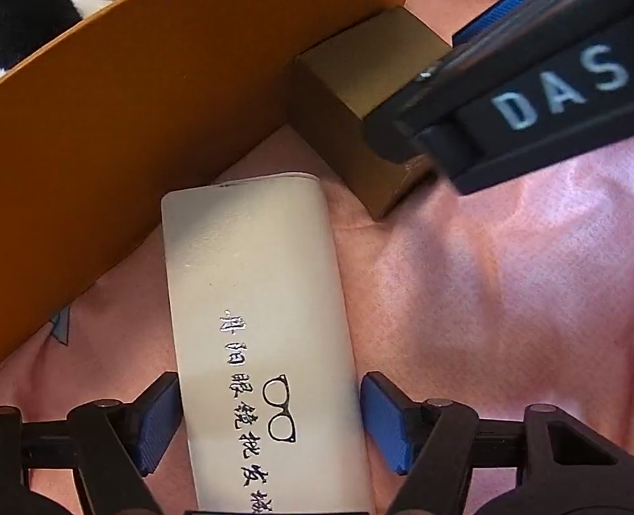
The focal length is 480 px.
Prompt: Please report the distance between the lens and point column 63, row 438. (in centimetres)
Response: Approximately 8.3 cm.

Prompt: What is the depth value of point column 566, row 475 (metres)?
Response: Approximately 0.067 m.

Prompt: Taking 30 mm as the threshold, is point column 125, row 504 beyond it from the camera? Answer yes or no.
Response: Yes.

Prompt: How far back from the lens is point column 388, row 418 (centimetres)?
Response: Approximately 11.5 cm.

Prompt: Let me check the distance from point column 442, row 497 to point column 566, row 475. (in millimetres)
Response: Approximately 23 mm.

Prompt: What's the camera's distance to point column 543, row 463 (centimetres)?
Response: Approximately 7.2 cm.

